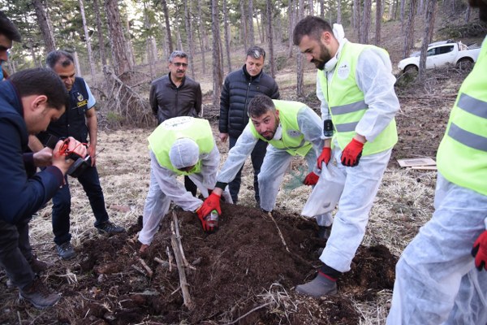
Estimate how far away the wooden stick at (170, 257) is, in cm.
267.8
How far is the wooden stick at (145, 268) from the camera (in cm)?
274.0
